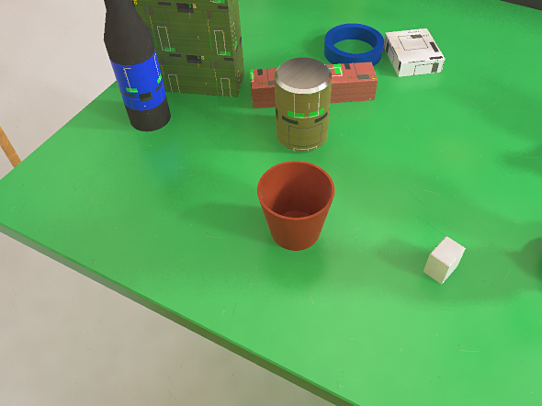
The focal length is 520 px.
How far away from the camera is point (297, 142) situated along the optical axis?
71.0cm

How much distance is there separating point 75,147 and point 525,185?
62.0cm

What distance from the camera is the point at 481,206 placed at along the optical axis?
0.657 m

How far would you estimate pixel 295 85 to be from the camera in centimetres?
64.7

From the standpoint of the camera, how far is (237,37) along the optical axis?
2.506 feet

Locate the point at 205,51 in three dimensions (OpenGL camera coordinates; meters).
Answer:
(-0.094, 0.217, -0.749)

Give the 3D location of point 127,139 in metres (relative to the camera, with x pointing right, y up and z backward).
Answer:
(-0.206, 0.092, -0.755)

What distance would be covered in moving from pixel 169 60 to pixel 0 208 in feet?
1.008

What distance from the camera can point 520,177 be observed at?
0.685m

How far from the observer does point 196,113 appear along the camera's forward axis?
785 mm

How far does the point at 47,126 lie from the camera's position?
6.142 feet

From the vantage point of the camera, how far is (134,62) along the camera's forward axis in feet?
2.206

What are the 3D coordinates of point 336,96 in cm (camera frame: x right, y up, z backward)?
(10.0, 16.1, -78.2)

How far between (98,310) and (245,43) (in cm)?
86.5

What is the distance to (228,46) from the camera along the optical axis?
0.736 m
